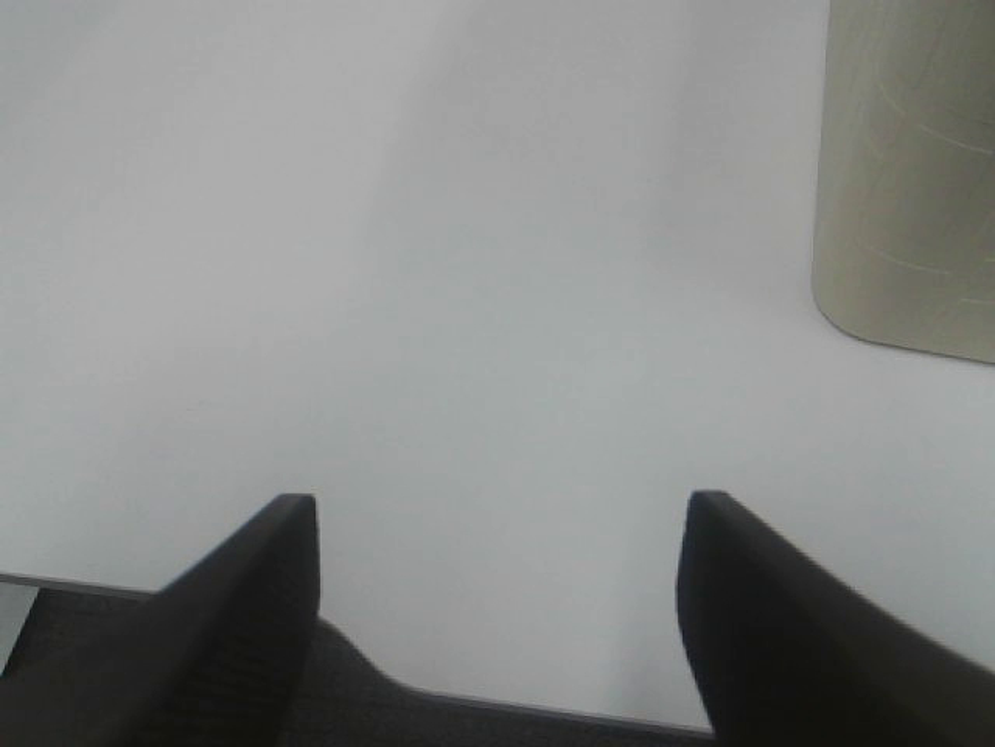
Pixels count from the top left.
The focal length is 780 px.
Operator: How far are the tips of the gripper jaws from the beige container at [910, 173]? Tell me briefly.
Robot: About 24.2 cm.
